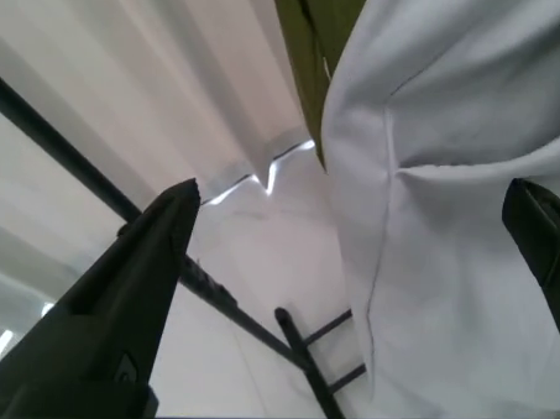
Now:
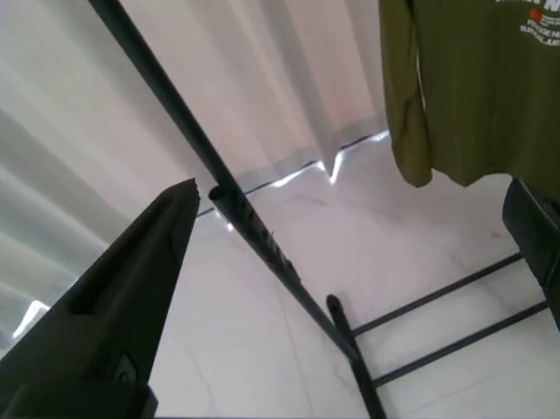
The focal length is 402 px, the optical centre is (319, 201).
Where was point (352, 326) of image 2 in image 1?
[304, 336]
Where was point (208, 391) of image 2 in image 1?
out of view
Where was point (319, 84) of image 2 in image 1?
[241, 98]
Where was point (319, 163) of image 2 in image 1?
[253, 176]
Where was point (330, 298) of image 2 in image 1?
[279, 311]
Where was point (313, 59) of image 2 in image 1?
[231, 74]
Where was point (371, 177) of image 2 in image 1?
[306, 184]
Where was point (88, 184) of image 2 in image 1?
[4, 229]
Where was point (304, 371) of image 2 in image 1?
[260, 389]
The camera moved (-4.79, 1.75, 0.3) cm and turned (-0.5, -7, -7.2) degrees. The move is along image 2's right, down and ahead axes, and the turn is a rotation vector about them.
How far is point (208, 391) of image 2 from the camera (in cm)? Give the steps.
In image 1: out of view, so can't triangulate
Estimated depth ≈ 113.8 cm
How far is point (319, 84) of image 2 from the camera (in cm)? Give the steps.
In image 1: (241, 98)
Lens distortion: small
Without the rotation = (241, 98) rotated by (0.5, 7, 7.2) degrees = (304, 90)
Parallax in x = 304 - 319 = -15 px
Pixels from centre = 304 - 319 = -15 px
Depth = (focal length × move right - pixels from centre × move ahead) / parallax = (402 × (-4.79) - (-15) × 0.3) / (-15) = (-1925.58 - (-4.5)) / (-15) = -1921.08 / (-15) = 128.1 cm
